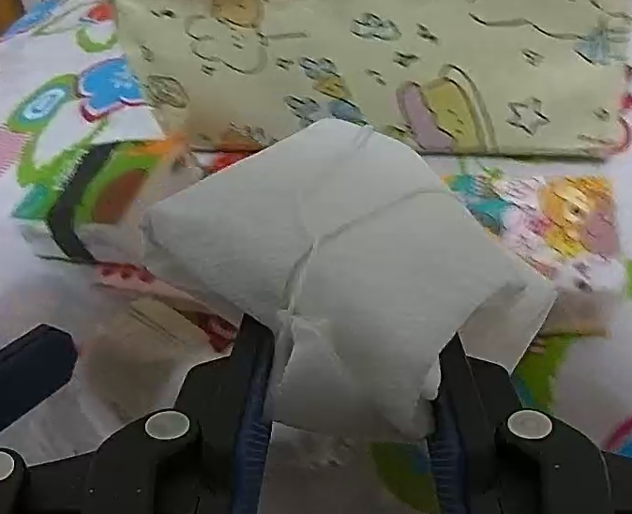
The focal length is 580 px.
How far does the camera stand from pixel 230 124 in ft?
0.778

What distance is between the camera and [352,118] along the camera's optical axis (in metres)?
0.220

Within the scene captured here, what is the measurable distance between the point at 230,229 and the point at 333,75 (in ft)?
0.370

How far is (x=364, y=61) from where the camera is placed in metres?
0.198

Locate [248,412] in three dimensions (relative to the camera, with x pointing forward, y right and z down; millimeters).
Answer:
(89, -11, 25)

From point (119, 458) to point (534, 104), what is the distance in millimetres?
180

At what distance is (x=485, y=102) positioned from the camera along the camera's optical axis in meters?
0.198

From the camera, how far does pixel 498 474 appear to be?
7.8 centimetres

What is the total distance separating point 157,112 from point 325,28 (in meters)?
0.094

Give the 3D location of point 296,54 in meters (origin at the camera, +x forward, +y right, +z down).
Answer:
(0.203, -0.007, -0.074)

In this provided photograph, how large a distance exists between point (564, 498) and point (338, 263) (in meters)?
0.055

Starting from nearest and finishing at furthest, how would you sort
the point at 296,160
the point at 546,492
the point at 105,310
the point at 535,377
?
the point at 546,492, the point at 296,160, the point at 535,377, the point at 105,310

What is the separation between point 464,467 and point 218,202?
73 mm

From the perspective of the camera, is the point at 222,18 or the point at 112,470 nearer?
the point at 112,470

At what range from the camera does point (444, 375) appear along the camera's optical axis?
9.3cm

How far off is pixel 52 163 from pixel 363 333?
0.825ft

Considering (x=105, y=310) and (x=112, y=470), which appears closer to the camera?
(x=112, y=470)

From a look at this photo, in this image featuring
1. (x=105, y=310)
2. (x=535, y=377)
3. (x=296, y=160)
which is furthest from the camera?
(x=105, y=310)

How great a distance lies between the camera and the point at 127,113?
0.303 metres

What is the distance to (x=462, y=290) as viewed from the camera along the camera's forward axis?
4.09 inches

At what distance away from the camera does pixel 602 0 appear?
0.502ft

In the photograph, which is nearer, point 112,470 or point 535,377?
point 112,470

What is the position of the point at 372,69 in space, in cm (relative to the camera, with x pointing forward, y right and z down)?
(20.0, 2.0, -6.7)
